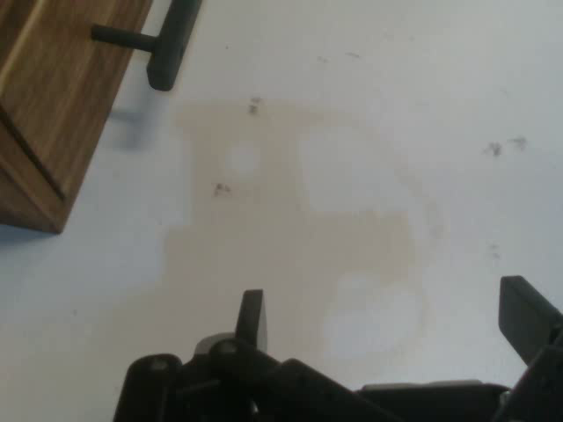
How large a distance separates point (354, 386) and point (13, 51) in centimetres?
25.4

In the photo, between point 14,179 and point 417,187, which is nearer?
point 14,179

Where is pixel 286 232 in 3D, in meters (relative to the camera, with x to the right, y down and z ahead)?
(0.003, 0.015, 0.352)

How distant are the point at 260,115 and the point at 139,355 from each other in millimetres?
186

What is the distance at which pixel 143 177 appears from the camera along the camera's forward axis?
1.190 feet

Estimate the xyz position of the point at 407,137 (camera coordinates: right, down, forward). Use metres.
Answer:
(0.092, -0.053, 0.389)

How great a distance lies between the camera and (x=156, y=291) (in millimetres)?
329

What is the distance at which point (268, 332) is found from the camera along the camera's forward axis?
317mm

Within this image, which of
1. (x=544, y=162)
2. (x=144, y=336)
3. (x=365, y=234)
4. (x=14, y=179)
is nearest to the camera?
(x=14, y=179)

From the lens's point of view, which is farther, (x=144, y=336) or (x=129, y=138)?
(x=129, y=138)

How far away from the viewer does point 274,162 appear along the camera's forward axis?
374mm

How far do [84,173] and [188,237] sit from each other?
85 millimetres

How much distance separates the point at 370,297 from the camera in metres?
0.34

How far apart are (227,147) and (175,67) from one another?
0.226 ft

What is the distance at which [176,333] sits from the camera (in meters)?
0.32

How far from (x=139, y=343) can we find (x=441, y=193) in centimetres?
22.1

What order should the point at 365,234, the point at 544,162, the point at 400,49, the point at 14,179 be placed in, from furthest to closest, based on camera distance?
the point at 400,49, the point at 544,162, the point at 365,234, the point at 14,179

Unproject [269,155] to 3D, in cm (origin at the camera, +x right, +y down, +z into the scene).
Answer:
(-0.9, -3.9, 37.6)

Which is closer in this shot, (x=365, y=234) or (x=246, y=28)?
(x=365, y=234)

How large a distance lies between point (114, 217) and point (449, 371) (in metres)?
0.23

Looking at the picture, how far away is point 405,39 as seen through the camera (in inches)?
16.87

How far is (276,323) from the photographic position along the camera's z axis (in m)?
0.33

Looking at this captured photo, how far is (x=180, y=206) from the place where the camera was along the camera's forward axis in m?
0.35
